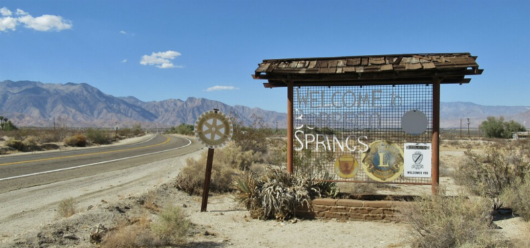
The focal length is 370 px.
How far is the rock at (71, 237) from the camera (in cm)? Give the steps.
Endpoints: (62, 236), (78, 237)
Physical size ≈ 27.0 cm
Size in the image = √((78 − 62)² + (237 − 236)²) = 16 px
Distance = focal length × physical size / size in the image = 370 × 27.0 / 16 = 624.4 cm
